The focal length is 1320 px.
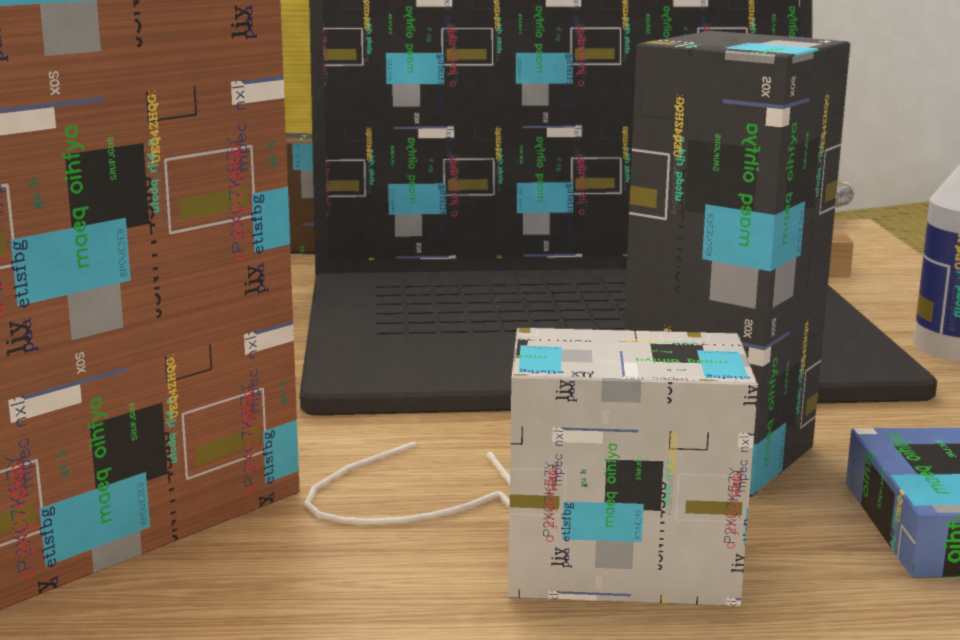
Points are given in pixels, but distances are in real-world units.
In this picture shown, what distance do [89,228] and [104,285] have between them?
2.4 cm

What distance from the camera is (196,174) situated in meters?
0.523

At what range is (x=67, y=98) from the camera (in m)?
0.476

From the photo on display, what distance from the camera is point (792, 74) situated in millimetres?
546

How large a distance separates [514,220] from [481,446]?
28.6 centimetres

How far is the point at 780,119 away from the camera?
1.795 feet

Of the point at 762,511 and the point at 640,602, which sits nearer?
the point at 640,602

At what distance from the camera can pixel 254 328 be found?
0.562 metres

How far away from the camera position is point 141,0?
1.603ft

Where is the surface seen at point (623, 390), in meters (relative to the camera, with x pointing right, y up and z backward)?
(0.053, -0.026, -0.484)

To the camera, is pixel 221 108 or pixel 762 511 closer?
pixel 221 108

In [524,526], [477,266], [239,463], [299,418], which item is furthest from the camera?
[477,266]

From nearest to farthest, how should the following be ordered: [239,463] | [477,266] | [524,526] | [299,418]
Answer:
[524,526], [239,463], [299,418], [477,266]

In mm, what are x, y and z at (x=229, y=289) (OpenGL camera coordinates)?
(-104, 13, -547)

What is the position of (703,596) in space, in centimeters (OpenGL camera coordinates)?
(8.6, -10.7, -50.9)

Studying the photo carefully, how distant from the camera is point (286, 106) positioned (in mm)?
1376

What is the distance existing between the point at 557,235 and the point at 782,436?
326 millimetres

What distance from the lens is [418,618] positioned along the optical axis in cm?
50.0

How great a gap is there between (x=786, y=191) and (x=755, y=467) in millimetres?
126

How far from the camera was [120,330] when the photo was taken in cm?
51.4

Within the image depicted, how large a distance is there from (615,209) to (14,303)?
512mm

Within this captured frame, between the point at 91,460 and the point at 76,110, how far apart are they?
137mm
